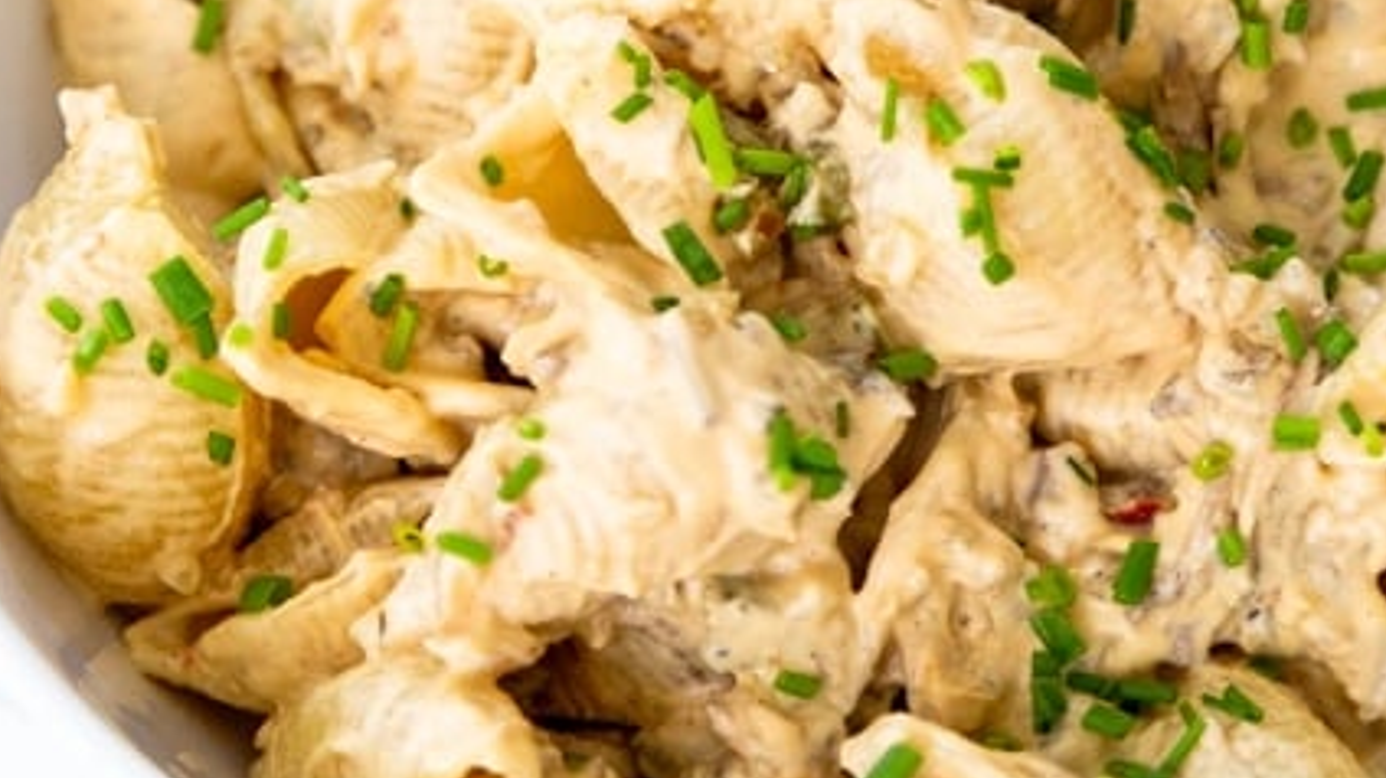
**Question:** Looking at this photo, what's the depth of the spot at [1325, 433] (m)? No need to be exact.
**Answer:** I'd estimate 0.35 metres.

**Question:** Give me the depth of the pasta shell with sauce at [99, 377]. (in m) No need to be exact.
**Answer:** 0.36 metres from the camera.

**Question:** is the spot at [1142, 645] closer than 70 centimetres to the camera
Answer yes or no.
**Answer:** yes

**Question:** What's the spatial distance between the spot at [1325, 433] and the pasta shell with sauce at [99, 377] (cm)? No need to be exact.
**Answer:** The distance is about 9 centimetres.

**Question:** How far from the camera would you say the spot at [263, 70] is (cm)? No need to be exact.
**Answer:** Around 39 centimetres.

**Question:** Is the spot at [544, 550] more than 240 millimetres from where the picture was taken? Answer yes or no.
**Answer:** yes

